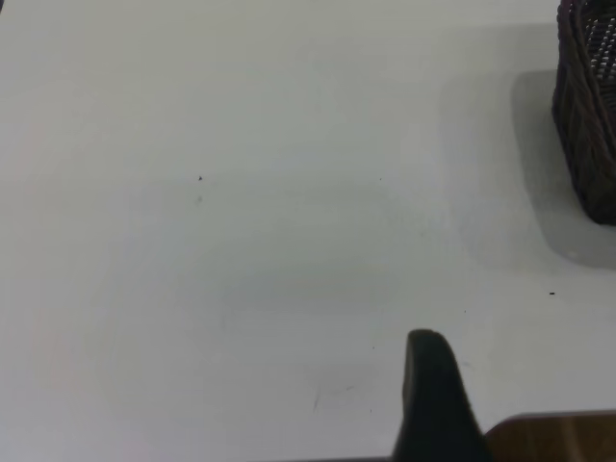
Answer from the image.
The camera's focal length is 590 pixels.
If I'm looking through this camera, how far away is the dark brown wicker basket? 43.7 centimeters
